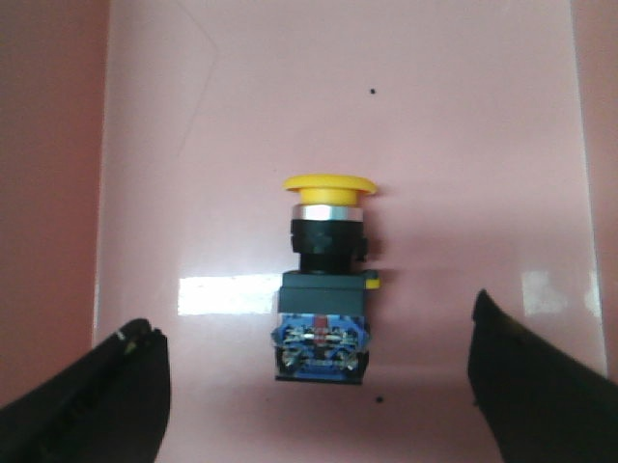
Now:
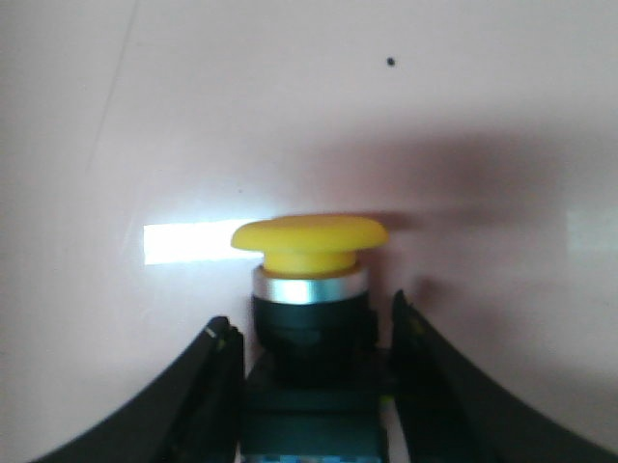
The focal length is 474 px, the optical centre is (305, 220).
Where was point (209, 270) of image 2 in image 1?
[253, 221]
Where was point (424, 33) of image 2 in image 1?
[393, 72]
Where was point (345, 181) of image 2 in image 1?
[343, 164]
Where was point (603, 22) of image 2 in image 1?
[506, 65]
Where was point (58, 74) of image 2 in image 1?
[161, 98]
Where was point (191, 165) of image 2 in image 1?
[243, 154]
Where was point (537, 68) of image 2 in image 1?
[465, 94]
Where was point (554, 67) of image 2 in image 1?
[476, 92]
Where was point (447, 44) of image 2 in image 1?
[408, 79]
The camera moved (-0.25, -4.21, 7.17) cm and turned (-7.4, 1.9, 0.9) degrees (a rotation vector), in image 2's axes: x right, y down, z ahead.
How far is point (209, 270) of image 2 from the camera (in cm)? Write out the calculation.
Same point in image 1: (253, 221)
Lens distortion: small
With the camera's turn undone = (253, 221) rotated by (7.4, -1.9, -0.9) degrees = (236, 160)
Shift in y = 160 - 270 = -110 px
Pixels from centre = 160 - 220 = -60 px
Depth = (focal length · move down - pixels from centre · move ahead) / shift = (474 · (-4.21) - (-60) · 7.17) / (-110) = (-1995.54 - (-430.2)) / (-110) = -1565.34 / (-110) = 14.2 cm
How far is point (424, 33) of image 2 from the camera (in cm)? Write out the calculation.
Same point in image 1: (393, 72)
Lens distortion: small
With the camera's turn undone = (393, 72) rotated by (7.4, -1.9, -0.9) degrees = (378, 1)
Shift in x = 378 - 424 = -46 px
Pixels from centre = 378 - 305 = 73 px
Depth = (focal length · move right - pixels from centre · move ahead) / shift = (474 · (-0.25) - 73 · 7.17) / (-46) = (-118.5 - 523.41) / (-46) = -641.91 / (-46) = 14.0 cm
